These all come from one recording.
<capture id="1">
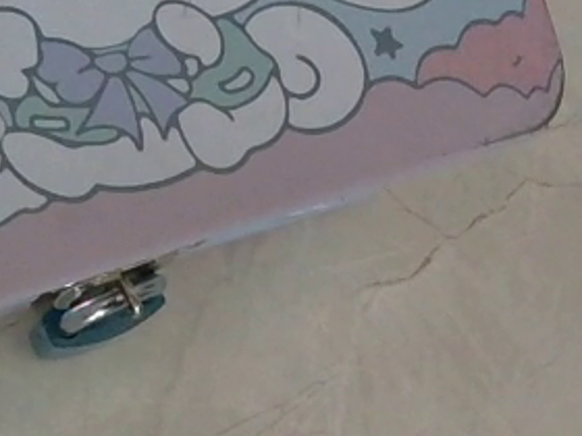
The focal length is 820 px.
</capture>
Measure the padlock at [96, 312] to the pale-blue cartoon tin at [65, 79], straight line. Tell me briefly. Around 0.048m, point to point.
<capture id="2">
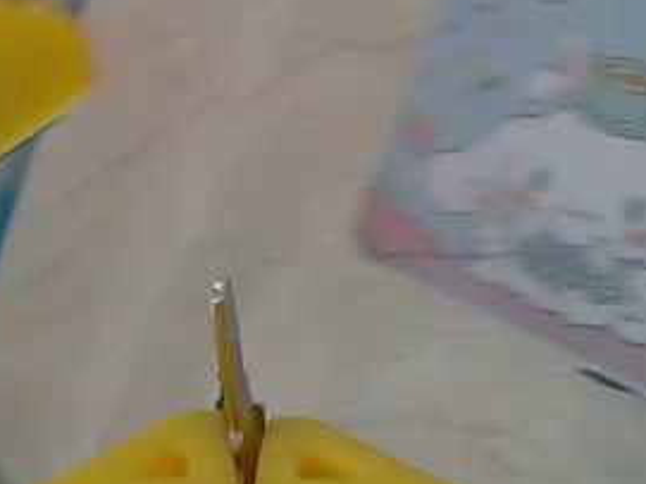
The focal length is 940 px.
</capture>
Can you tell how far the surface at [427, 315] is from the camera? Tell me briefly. 0.421m or so.
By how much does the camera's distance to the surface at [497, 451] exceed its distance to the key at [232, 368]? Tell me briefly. About 0.290m further away.
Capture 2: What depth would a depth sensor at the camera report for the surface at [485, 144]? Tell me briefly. 0.319m.
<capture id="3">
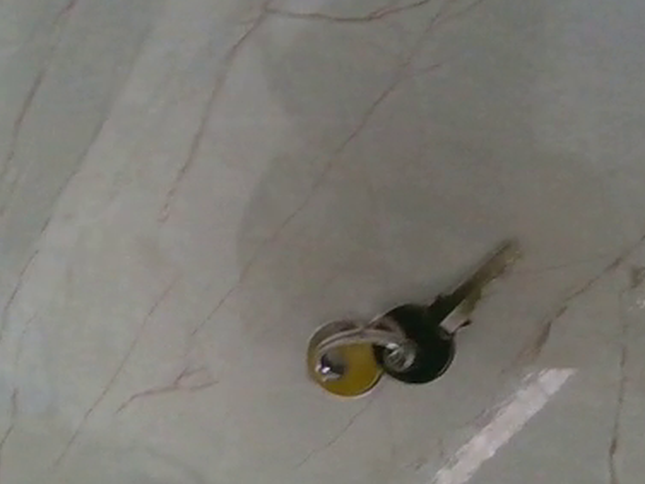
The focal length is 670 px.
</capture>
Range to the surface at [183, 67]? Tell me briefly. Close to 0.106m.
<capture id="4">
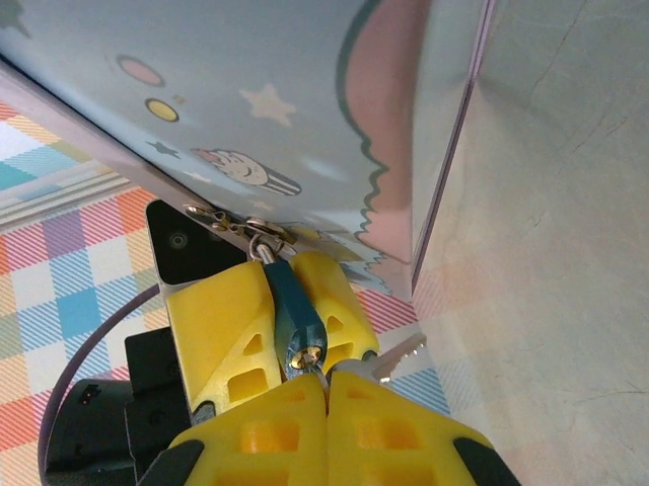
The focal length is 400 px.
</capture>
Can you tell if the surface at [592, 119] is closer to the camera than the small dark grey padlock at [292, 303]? no
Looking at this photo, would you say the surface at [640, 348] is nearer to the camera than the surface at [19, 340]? yes
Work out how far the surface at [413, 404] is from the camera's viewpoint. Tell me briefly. Maybe 0.074m.
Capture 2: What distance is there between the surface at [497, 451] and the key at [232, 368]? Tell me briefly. Somewhere around 0.307m.
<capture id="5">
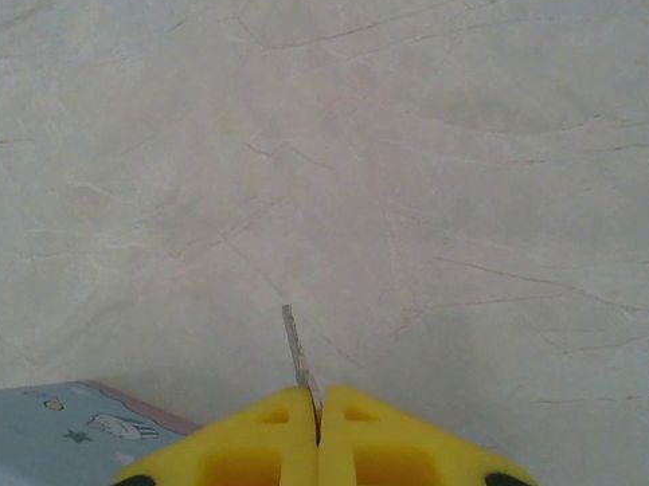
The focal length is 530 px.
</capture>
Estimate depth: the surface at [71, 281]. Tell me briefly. 0.180m from the camera.
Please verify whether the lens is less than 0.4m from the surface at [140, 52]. yes
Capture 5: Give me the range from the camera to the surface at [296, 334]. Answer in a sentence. That's 0.162m.
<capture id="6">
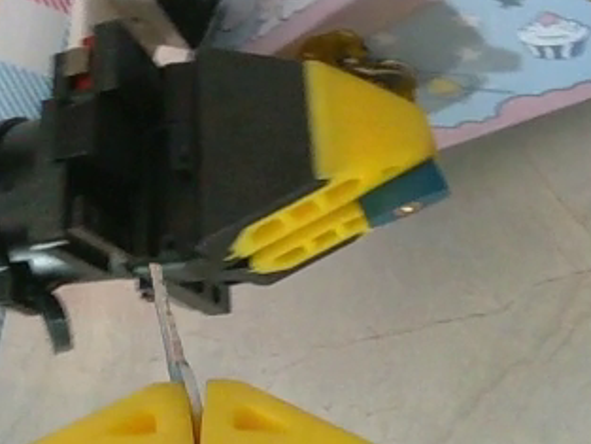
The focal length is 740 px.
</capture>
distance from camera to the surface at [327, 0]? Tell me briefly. Around 0.209m.
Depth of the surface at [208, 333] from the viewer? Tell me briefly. Somewhere near 0.404m.
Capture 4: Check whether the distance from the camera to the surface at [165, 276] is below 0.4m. yes
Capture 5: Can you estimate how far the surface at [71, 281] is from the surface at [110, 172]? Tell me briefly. About 0.040m.
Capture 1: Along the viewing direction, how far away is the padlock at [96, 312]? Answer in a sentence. The depth is 0.148m.
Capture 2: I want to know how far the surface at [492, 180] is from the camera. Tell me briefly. Close to 0.314m.
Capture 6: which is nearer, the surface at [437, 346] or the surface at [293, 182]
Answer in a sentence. Pretty sure it's the surface at [293, 182].
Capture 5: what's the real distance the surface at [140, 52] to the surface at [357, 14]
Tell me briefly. Approximately 0.082m.
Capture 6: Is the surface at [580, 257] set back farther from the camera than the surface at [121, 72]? yes
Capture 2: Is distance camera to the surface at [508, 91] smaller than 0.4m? yes
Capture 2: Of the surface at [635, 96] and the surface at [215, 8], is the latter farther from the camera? yes
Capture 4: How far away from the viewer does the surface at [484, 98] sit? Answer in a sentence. I'd say 0.206m.
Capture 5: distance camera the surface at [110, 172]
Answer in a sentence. I'd estimate 0.186m.
